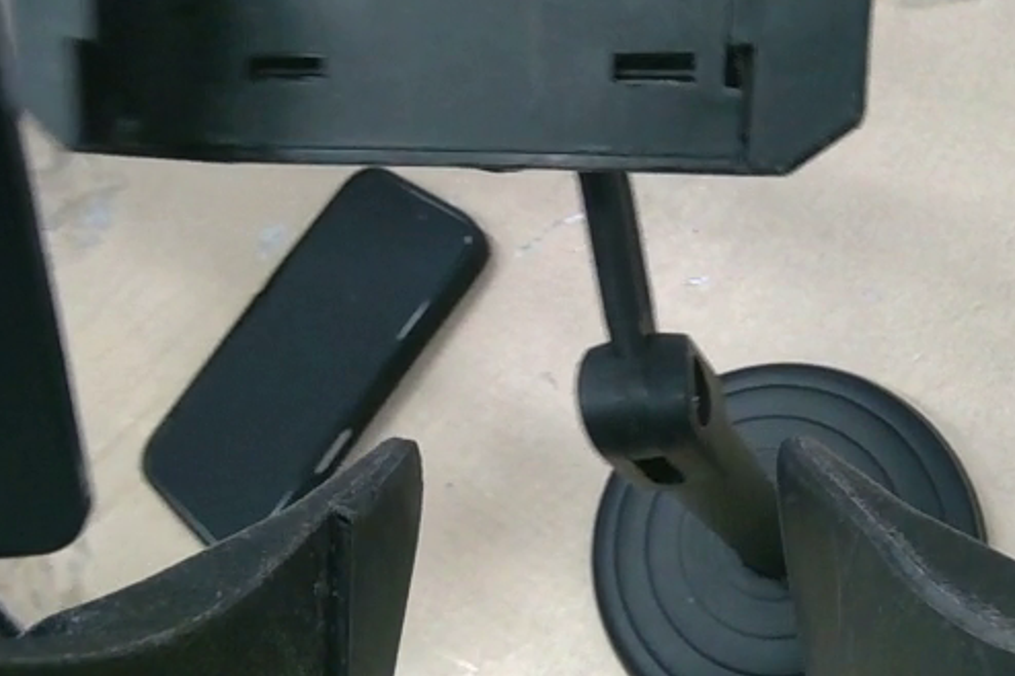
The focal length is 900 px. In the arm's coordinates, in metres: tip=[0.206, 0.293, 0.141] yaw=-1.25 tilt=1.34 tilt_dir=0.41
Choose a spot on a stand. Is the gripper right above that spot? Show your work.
Stand: at (691, 428)
Spot straight below the gripper: (742, 583)
Error right in the picture ≈ 0.020 m, after correcting for the viewing angle (in raw pixels, the point is left of the landing spot)
Error up in the picture ≈ -0.003 m
Picture right, in the arm's axes = (cos(yaw), sin(yaw)) = (cos(-1.25), sin(-1.25)) = (0.315, -0.949)
Picture up, in the arm's axes = (-sin(yaw), cos(yaw)) = (0.949, 0.315)
Move = error right · picture right + error up · picture up = 0.020 · (0.315, -0.949) + (-0.003) · (0.949, 0.315) = (0.003, -0.020) m
New position = tip + move = (0.206, 0.293) + (0.003, -0.020) = (0.209, 0.273) m
Length of the move = √(0.003² + (-0.020)²) = 0.02022 m
Lined up (within 0.02 m)? 0.02022 ≥ 0.02, so no
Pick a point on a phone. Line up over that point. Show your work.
Phone: at (321, 346)
Spot straight below the gripper: (742, 583)
Error right in the picture ≈ -0.150 m
Error up in the picture ≈ 0.096 m
Picture right, in the arm's axes = (cos(yaw), sin(yaw)) = (cos(-1.25), sin(-1.25)) = (0.315, -0.949)
Picture up, in the arm's axes = (-sin(yaw), cos(yaw)) = (0.949, 0.315)
Move = error right · picture right + error up · picture up = -0.150 · (0.315, -0.949) + 0.096 · (0.949, 0.315) = (0.044, 0.173) m
New position = tip + move = (0.206, 0.293) + (0.044, 0.173) = (0.250, 0.466) m
Length of the move = √(0.044² + 0.173²) = 0.179 m
Lined up already (within 0.02 m)? 0.179 ≥ 0.02, so no
